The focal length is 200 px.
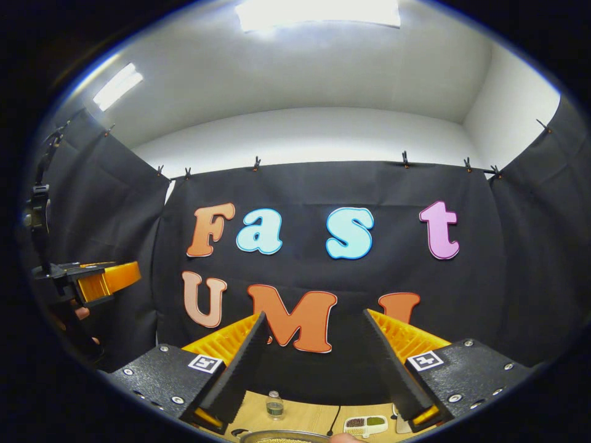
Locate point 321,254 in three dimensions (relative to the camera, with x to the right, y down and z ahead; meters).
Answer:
(0.083, 0.119, 0.616)

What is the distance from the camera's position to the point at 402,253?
55.7 cm

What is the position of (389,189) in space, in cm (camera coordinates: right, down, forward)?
(33.0, -12.9, 63.1)

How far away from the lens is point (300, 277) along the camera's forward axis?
61.0cm

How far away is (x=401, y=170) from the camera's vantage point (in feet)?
2.098

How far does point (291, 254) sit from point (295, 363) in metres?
0.461

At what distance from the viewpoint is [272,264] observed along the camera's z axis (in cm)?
64.2

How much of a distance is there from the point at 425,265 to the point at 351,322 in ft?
1.048

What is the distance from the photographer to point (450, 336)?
41.7cm

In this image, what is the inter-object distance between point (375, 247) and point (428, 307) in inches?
12.19

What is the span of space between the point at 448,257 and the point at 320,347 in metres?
0.554

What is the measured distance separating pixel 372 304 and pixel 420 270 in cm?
19.9

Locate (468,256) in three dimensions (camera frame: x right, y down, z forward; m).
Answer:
(0.603, 0.137, 0.485)

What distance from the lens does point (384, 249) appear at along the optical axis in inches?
22.74

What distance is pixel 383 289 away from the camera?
537 mm

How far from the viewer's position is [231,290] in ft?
2.131

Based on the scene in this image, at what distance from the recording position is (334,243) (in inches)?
23.85

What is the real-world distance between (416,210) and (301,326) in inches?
23.01
